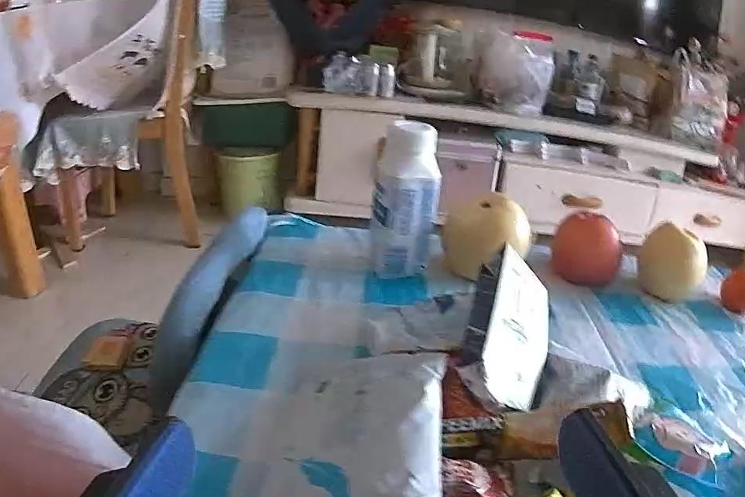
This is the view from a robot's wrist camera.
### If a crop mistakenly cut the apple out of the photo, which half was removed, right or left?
right

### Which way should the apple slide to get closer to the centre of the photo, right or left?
left

